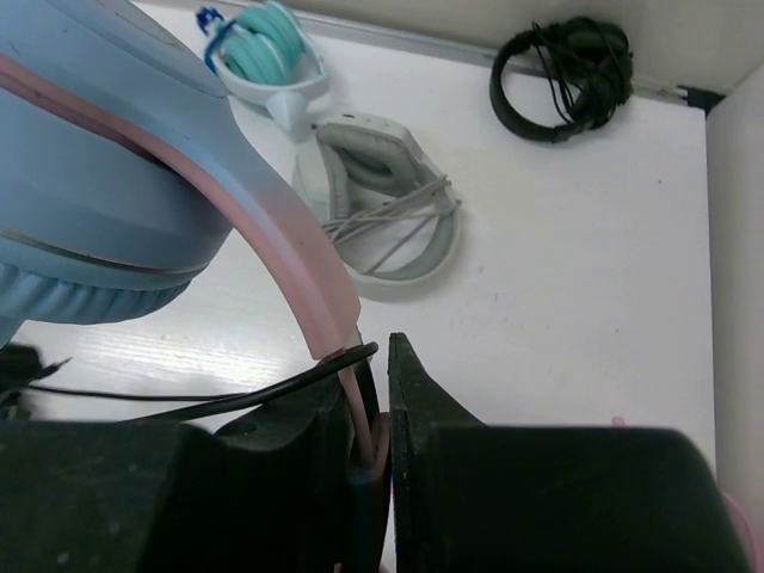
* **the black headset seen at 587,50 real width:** 18 cm
